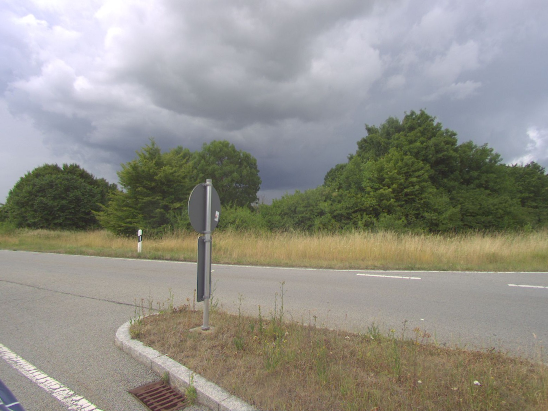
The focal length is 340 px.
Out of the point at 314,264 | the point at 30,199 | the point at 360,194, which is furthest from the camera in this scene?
the point at 30,199

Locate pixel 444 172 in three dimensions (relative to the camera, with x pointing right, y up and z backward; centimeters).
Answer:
(1309, 245, -2704)

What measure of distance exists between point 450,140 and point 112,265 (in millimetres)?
25230

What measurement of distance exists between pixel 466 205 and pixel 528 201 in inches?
443

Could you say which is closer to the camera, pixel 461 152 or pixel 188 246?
pixel 188 246

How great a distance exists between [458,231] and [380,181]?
6054 millimetres

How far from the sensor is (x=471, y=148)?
28.6m

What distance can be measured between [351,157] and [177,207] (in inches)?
654

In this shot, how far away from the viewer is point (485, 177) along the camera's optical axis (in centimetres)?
2623

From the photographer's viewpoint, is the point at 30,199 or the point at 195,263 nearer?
the point at 195,263

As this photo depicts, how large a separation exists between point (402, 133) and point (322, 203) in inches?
349

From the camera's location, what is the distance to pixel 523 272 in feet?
32.1

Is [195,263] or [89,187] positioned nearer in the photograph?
[195,263]

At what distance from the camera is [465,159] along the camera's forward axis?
2718cm

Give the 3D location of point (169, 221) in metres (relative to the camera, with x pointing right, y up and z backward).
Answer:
(-6.77, -1.00, -21.65)

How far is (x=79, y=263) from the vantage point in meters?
11.1

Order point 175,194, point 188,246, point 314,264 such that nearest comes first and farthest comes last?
1. point 314,264
2. point 188,246
3. point 175,194

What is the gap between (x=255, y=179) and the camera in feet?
95.0

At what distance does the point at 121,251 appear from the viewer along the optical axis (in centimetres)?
1360

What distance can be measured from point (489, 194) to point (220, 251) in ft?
71.2

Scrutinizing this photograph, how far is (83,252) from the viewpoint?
1411 centimetres

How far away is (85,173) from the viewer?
43092 mm

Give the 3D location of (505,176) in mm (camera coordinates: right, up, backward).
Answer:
(17373, 2113, -26725)
